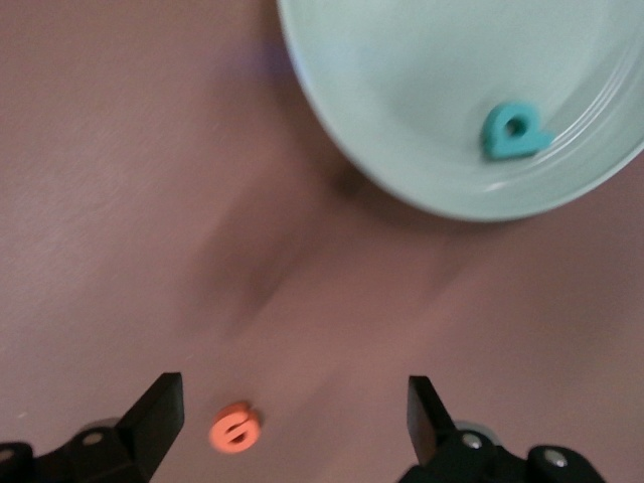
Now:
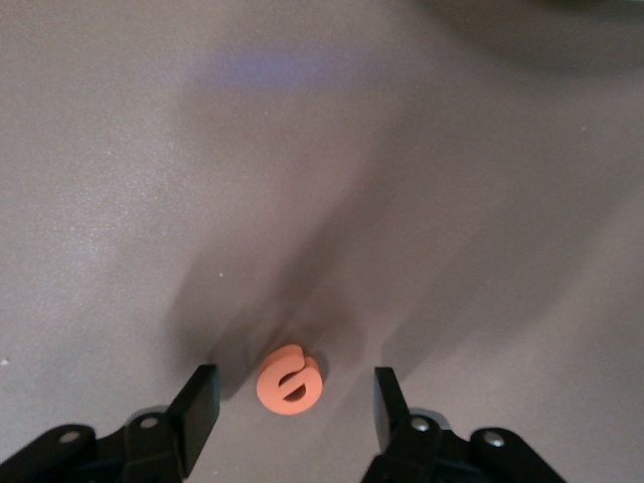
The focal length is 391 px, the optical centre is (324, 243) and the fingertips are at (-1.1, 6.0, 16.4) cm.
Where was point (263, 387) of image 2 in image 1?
[213, 434]
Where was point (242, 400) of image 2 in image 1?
[197, 442]
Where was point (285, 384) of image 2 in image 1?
[231, 432]
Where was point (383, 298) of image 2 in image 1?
[306, 373]
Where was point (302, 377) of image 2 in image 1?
[244, 427]
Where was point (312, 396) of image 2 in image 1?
[250, 440]
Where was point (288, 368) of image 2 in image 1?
[234, 421]
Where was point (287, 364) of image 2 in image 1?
[234, 418]
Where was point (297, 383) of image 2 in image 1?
[240, 431]
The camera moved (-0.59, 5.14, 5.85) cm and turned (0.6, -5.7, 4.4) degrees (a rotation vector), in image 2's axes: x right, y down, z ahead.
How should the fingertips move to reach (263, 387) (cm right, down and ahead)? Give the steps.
Same point in image 1: (213, 434)
Lens distortion: small
Corrected for the turn = (213, 434) rotated by (-0.6, 5.7, -4.4) degrees = (268, 441)
Disparity in y = 441 - 387 = 54 px
Pixels from centre = 441 - 243 = 198 px
Depth = (focal length * move down - pixels from centre * move ahead) / disparity = (391 * 5.14 - 198 * 5.85) / 54 = (2009.74 - 1158.3) / 54 = 851.44 / 54 = 15.8 cm
Right of the camera = (x - centre x) * depth / focal length = (263 - 324) * 15.8 / 391 = -2.5 cm
Down from the camera = (y - centre y) * depth / focal length = (387 - 243) * 15.8 / 391 = 5.8 cm
Offset = (right, down, depth) - fingertips = (-2.5, 5.8, 15.8) - (-1.1, 6.0, 16.4) = (-1.4, -0.2, -0.6) cm
Between the fingers? yes
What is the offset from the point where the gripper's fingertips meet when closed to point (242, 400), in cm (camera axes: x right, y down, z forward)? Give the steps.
Same point in image 1: (197, 442)
Lens distortion: small
Corrected for the turn = (197, 442) rotated by (-0.6, 5.7, -4.4) degrees = (253, 450)
Disparity in y = 450 - 400 = 50 px
Pixels from centre = 450 - 243 = 207 px
Depth = (focal length * move down - pixels from centre * move ahead) / disparity = (391 * 5.14 - 207 * 5.85) / 50 = (2009.74 - 1210.95) / 50 = 798.79 / 50 = 16.0 cm
Right of the camera = (x - centre x) * depth / focal length = (242 - 324) * 16.0 / 391 = -3.4 cm
Down from the camera = (y - centre y) * depth / focal length = (400 - 243) * 16.0 / 391 = 6.4 cm
Offset = (right, down, depth) - fingertips = (-3.4, 6.4, 16.0) - (-1.1, 6.0, 16.4) = (-2.3, 0.4, -0.4) cm
Between the fingers? maybe
